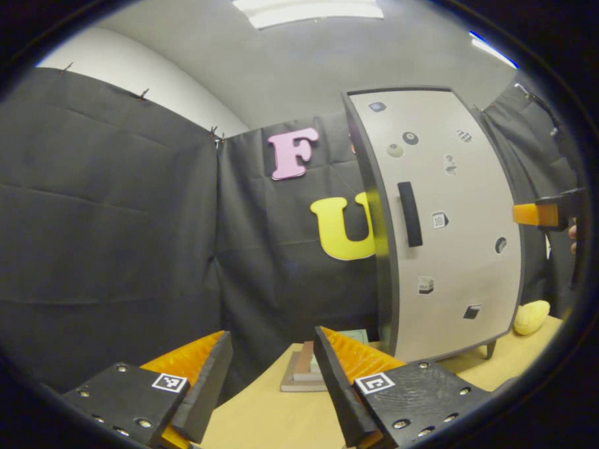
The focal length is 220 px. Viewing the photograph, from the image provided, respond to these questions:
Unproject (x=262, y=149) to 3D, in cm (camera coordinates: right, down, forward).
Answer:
(-22.0, -52.5, 121.4)

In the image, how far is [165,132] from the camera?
0.871 metres

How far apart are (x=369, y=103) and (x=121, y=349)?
4.107 ft

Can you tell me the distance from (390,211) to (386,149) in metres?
0.182

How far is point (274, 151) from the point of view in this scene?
46.78 inches

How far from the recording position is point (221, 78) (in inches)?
70.03

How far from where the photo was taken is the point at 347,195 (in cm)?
100.9

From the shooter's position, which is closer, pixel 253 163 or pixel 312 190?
pixel 312 190

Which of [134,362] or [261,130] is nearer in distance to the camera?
[134,362]

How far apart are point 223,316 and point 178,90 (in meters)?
2.211

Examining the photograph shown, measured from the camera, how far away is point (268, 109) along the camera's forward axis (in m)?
2.570

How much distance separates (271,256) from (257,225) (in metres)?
0.195

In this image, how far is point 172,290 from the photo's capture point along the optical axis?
743 millimetres

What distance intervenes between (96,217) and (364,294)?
114.6 cm

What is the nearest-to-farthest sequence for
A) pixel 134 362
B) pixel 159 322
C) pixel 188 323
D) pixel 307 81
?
pixel 134 362 < pixel 159 322 < pixel 188 323 < pixel 307 81

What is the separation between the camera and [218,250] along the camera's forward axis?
3.532ft

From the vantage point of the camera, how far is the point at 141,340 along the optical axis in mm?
506

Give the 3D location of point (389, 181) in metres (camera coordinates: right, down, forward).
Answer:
(0.219, -0.115, 0.466)

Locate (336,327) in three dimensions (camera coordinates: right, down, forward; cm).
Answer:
(19.4, 55.6, 89.2)

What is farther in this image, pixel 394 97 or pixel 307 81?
pixel 307 81

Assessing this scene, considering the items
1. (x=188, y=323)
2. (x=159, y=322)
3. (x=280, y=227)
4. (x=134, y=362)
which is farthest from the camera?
(x=280, y=227)

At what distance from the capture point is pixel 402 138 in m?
0.473

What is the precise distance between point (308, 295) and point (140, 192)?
0.929 metres
